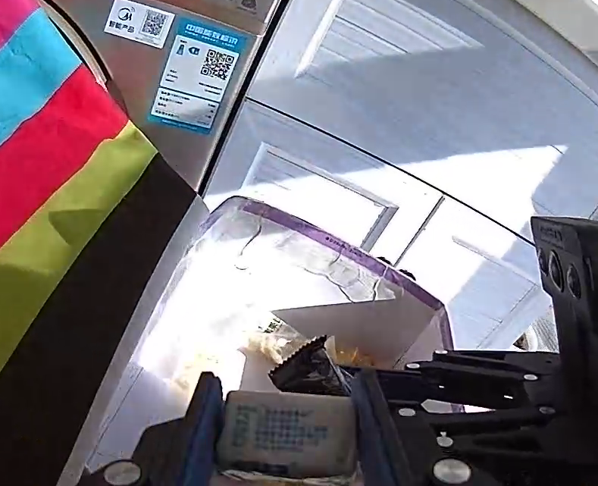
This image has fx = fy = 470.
the spot at pixel (x=247, y=330) depth estimate: 467 mm
the spot at pixel (x=472, y=61) distance from viewpoint: 468 mm
camera-to-spot at pixel (x=51, y=361) distance: 194 mm
the spot at pixel (x=258, y=403) z-depth: 108 mm
measured depth of the spot at pixel (x=389, y=333): 474 mm
the spot at pixel (x=267, y=468) compared to the spot at pixel (x=518, y=224), nearer: The spot at pixel (x=267, y=468)
the spot at pixel (x=258, y=403)–the spot at pixel (x=518, y=224) distance: 564 mm
